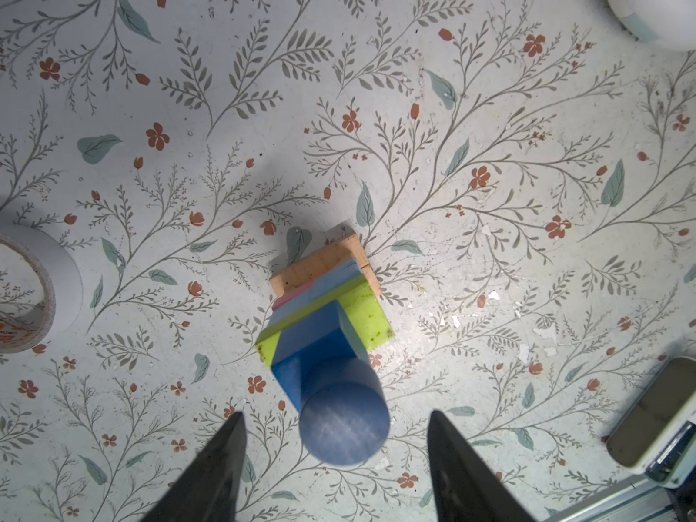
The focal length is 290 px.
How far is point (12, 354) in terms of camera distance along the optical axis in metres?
0.24

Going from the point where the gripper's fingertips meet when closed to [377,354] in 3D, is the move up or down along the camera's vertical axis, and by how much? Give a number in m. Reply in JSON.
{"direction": "down", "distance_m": 0.025}

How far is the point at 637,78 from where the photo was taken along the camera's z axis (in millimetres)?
223

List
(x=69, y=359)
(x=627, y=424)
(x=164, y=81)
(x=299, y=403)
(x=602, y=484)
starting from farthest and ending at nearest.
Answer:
(x=602, y=484)
(x=627, y=424)
(x=69, y=359)
(x=164, y=81)
(x=299, y=403)

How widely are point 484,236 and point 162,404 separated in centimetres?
30.7

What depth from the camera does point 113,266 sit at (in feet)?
0.75

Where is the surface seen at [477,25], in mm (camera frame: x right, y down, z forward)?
(90, -155, 210)

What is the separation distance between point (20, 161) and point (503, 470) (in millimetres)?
477

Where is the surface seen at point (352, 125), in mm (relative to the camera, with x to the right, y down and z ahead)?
(3, -94, 218)

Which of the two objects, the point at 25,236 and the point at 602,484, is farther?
the point at 602,484

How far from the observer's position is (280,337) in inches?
5.02

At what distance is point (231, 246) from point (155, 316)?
8.6 centimetres

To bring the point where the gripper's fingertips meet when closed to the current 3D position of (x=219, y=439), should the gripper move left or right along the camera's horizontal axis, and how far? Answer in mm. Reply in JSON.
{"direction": "left", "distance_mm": 30}

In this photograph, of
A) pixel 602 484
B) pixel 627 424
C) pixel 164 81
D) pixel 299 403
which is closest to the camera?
pixel 299 403

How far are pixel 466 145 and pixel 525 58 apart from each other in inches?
2.62

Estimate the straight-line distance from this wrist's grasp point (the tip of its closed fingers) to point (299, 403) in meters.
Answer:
0.02

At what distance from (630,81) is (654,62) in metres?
0.02

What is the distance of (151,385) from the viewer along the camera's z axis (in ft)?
0.82

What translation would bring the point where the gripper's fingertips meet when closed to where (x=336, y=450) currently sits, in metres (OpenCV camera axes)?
(0.001, 0.006, 0.000)

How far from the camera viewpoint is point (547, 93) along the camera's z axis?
22.2 cm

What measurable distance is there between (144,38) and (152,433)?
11.80 inches

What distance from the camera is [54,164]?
0.688 ft

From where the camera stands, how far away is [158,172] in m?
0.21

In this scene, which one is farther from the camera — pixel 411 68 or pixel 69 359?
pixel 69 359

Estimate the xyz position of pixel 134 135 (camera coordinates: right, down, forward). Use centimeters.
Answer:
(-15.8, -8.6, 20.9)

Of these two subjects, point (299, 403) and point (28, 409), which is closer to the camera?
point (299, 403)

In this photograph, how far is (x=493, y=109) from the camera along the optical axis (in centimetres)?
22.2
